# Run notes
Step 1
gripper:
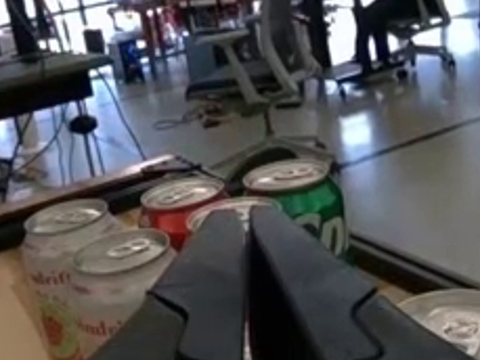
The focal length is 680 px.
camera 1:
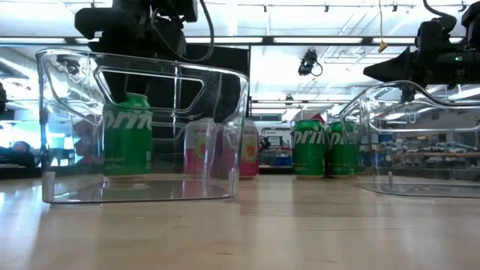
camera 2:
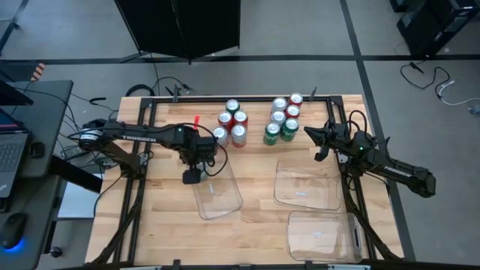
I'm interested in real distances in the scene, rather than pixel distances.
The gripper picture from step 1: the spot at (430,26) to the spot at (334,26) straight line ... 0.6 m
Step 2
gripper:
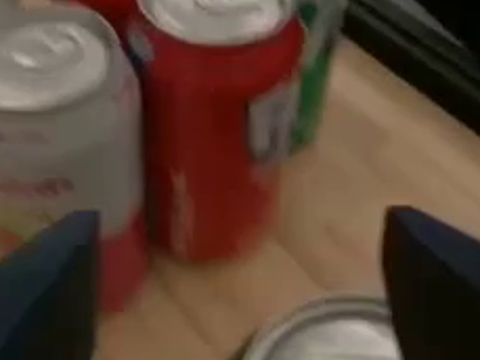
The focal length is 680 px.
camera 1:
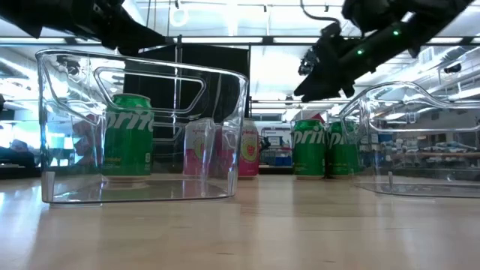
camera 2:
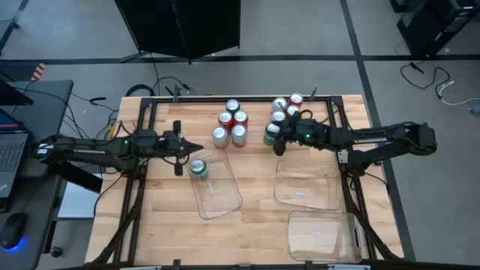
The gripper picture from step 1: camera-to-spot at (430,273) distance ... 0.5 m
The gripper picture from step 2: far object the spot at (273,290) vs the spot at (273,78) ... The spot at (273,290)
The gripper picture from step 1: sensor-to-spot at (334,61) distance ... 4.6 m
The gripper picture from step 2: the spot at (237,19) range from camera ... 0.2 m
